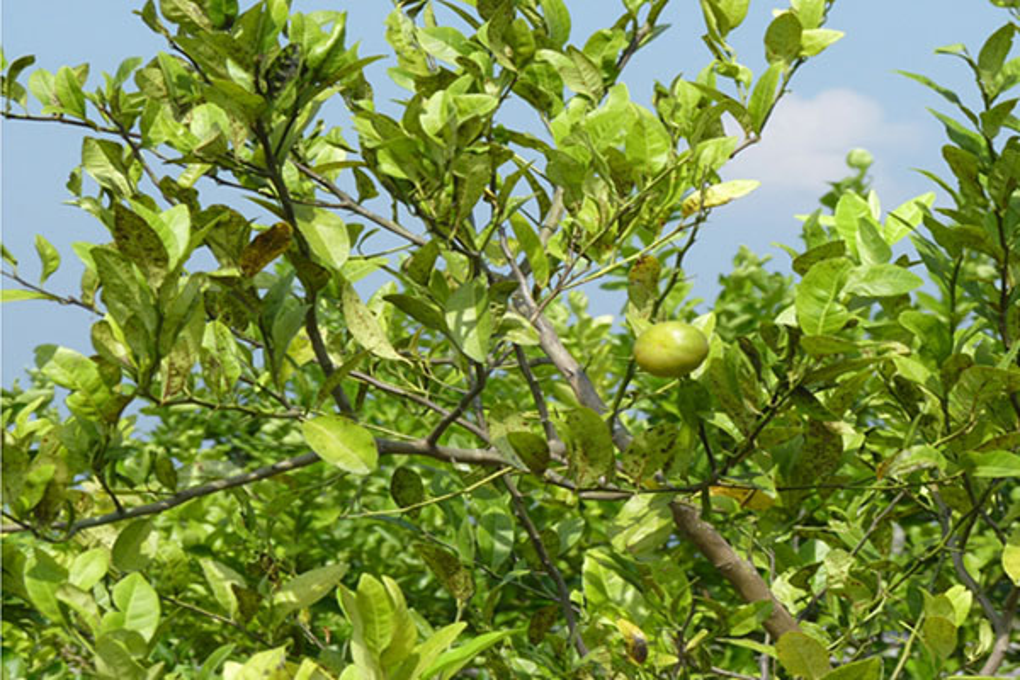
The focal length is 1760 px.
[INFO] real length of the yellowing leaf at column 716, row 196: 7 centimetres
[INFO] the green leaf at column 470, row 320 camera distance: 128 centimetres
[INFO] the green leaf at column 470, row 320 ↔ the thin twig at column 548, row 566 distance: 46 centimetres
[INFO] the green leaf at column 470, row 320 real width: 3 centimetres
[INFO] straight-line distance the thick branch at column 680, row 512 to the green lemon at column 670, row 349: 27 centimetres
